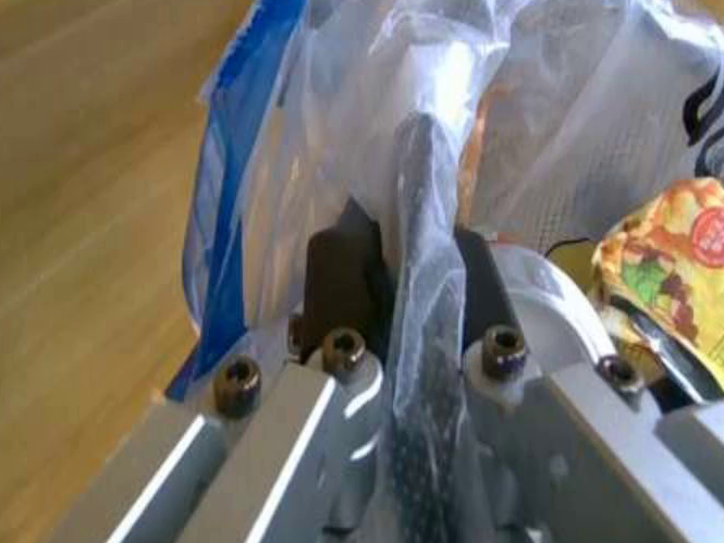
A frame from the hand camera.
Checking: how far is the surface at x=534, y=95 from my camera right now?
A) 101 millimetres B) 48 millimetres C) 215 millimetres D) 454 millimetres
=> C
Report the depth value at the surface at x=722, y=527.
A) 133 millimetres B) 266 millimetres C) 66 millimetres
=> C
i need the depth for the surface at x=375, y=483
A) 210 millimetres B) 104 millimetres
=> B
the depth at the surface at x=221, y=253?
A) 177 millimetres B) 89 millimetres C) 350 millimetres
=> A
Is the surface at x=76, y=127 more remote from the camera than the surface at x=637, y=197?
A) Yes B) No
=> A
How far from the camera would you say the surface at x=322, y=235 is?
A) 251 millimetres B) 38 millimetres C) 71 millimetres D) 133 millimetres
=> D
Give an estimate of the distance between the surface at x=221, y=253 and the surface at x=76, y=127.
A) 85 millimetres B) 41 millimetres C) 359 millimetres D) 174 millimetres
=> C
